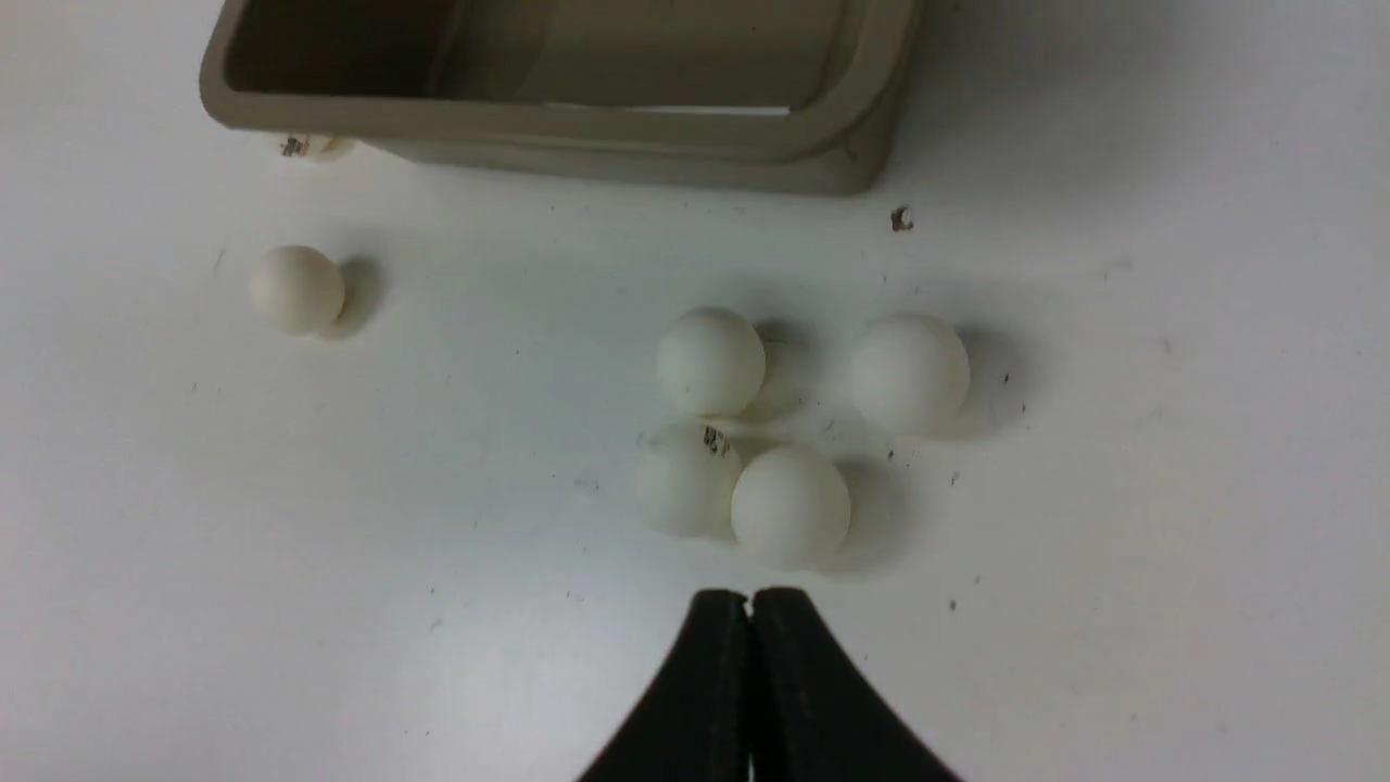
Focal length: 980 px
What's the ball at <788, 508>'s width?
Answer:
40 mm.
